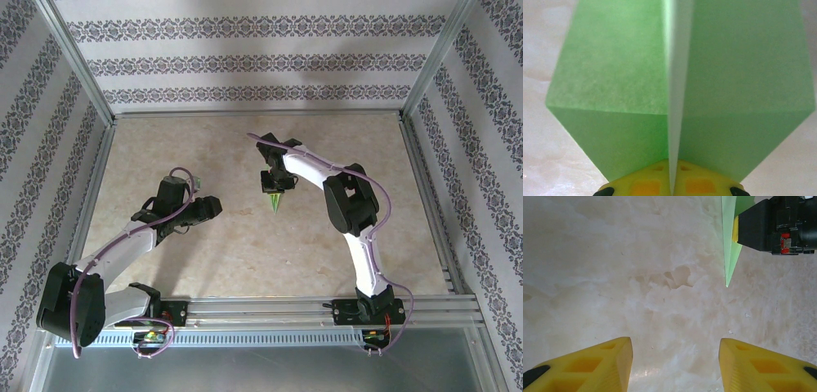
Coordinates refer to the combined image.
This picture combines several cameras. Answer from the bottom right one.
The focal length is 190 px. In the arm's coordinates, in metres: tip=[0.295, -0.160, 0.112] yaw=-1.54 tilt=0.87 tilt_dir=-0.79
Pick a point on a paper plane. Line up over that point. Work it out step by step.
Paper plane: at (729, 218)
Going straight down, the gripper lands at: (602, 324)
Error right in the image: about 0.161 m
Error up in the image: about 0.134 m
Image right, in the arm's axes = (cos(yaw), sin(yaw)) = (cos(-1.54), sin(-1.54)) = (0.031, -1.000)
Image up, in the arm's axes = (-sin(yaw), cos(yaw)) = (1.000, 0.031)
Move = error right * image right + error up * image up = 0.161 * (0.031, -1.000) + 0.134 * (1.000, 0.031) = (0.139, -0.157) m
New position = tip + move = (0.295, -0.160) + (0.139, -0.157) = (0.434, -0.317) m
Distance to move = sqrt(0.139^2 + (-0.157)^2) = 0.210 m
Lined up to begin with (within 0.02 m)? 0.210 >= 0.02, so no
